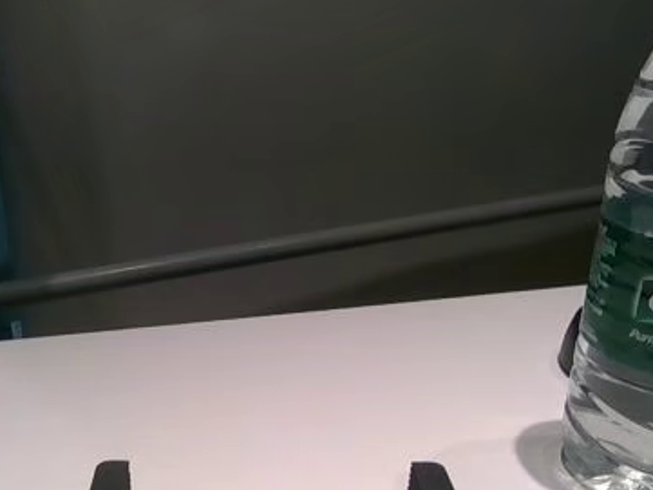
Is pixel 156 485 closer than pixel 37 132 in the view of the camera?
Yes

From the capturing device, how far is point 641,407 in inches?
11.64

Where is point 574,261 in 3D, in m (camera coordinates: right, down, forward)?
(0.355, 0.026, 1.086)

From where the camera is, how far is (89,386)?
0.40 metres

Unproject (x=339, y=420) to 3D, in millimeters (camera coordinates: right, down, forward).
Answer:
(6, 93, 375)

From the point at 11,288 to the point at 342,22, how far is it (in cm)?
52.2

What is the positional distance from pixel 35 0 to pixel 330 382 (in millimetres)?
601

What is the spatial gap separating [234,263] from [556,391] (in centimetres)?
40.3

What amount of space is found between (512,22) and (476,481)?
796mm

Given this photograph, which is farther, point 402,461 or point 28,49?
point 28,49

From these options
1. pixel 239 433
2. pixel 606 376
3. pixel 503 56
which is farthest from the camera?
pixel 503 56

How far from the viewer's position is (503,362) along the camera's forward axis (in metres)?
0.43

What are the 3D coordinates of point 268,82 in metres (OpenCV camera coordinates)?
(-0.075, -0.202, 0.903)

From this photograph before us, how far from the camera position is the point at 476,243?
101.6 cm

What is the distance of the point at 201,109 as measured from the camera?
883 millimetres

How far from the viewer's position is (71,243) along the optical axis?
87.6 cm

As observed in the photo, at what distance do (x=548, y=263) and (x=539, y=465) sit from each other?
765 millimetres

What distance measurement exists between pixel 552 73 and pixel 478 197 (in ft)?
0.64

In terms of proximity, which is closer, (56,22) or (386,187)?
(56,22)

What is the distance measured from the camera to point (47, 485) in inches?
12.54

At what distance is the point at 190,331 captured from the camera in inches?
18.54

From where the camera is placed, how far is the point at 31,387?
0.40m

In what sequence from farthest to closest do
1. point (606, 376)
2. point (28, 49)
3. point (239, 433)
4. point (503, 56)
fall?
point (503, 56) → point (28, 49) → point (239, 433) → point (606, 376)
